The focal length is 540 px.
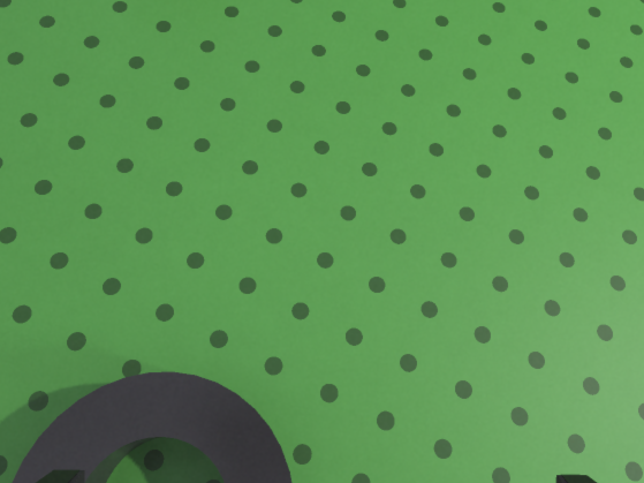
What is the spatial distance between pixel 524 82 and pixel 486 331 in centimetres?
8.7

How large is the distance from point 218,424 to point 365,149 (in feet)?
0.299

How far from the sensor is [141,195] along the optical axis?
15.5cm

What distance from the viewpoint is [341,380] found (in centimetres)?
14.3

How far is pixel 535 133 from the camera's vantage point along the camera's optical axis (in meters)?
0.174

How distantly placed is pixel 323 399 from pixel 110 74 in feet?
0.386

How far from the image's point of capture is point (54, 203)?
152 mm

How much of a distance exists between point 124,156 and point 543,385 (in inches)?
5.34

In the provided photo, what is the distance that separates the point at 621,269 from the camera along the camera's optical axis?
0.161 metres

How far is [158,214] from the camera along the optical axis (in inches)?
6.05

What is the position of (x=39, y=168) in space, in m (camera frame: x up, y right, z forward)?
(0.021, -0.081, 0.155)

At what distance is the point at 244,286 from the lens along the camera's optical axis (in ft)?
0.489

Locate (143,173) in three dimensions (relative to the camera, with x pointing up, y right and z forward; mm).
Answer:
(20, -52, 157)

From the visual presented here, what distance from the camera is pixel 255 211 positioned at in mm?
157

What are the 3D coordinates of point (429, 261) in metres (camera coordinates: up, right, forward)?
(-0.006, 0.031, 0.156)

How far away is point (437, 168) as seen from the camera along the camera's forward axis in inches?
6.55
